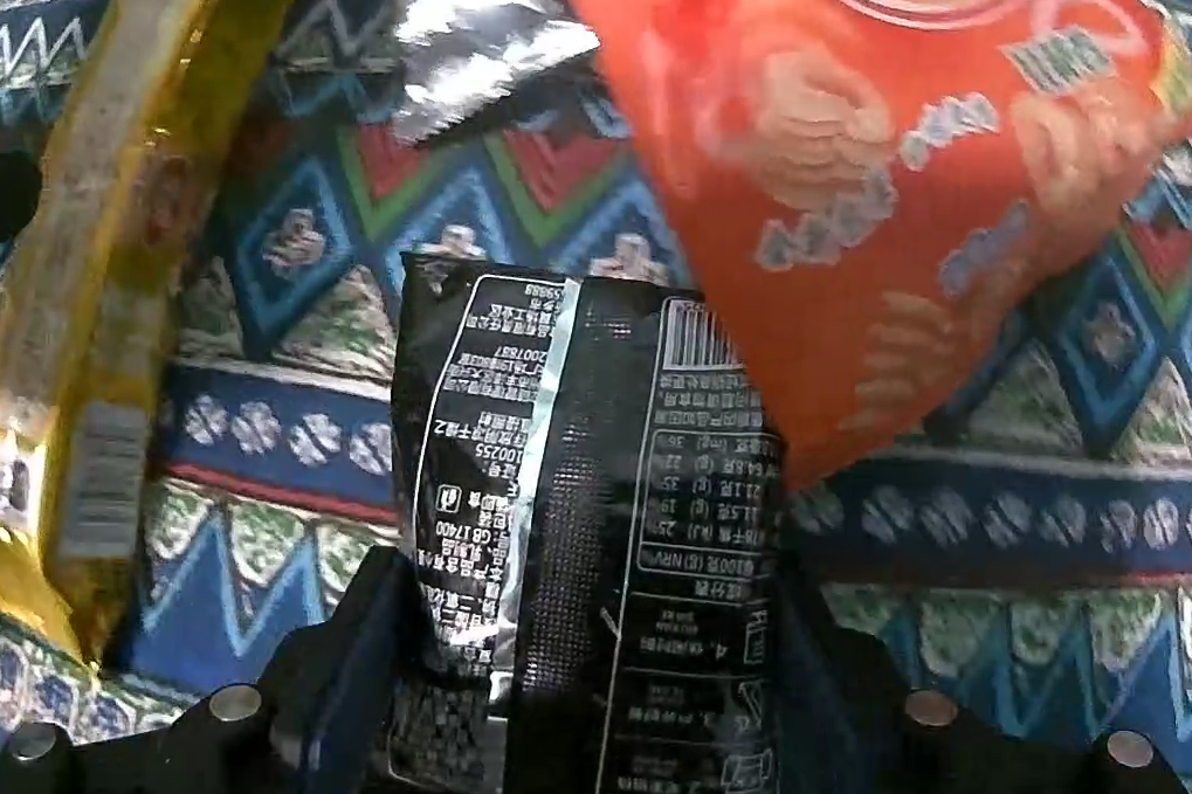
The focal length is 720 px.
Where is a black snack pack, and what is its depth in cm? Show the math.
Position in the image: (588, 455)
Opposite edges: (418, 568), (771, 573)
Size in the image = sqrt((771 - 418)^2 + (573 - 568)^2) = 353 px
Physical size ≈ 5.0 cm
Distance from the camera = focal length * physical size / size in the image = 720 * 5.0 / 353 = 10.2 cm
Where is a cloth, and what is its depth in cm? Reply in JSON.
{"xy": [1173, 518], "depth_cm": 12.6}
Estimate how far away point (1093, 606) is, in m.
0.126
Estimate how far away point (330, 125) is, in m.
0.151
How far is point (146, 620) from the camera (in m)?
0.139
